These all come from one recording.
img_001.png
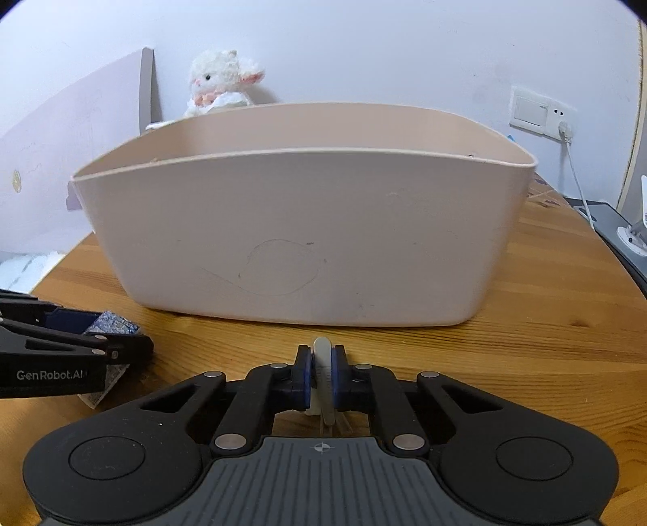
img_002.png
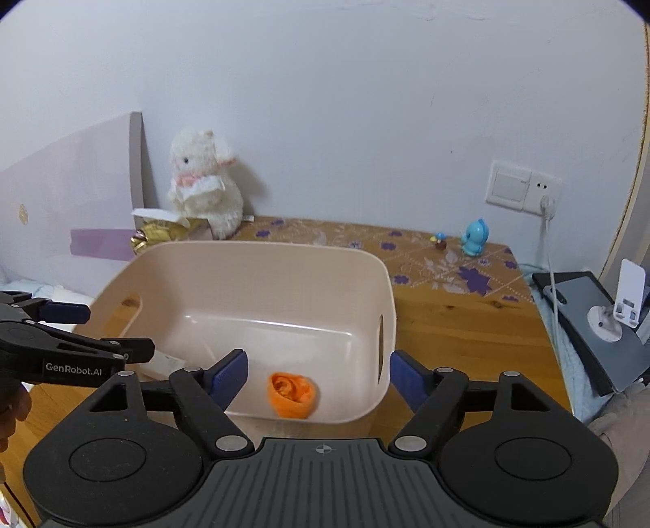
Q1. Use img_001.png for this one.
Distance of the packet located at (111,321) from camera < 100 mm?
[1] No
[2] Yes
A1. 1

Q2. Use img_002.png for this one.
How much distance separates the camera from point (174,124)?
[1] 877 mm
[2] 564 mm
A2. 2

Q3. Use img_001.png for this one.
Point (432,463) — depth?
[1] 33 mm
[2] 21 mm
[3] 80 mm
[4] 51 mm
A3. 4

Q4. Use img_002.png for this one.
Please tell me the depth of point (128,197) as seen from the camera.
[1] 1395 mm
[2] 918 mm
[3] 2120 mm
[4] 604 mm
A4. 4

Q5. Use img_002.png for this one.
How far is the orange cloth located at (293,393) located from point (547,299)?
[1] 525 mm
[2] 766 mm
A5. 1

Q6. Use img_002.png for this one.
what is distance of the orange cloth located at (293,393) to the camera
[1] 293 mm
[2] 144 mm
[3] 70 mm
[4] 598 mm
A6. 1

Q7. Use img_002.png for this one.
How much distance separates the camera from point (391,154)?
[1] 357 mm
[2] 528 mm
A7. 2

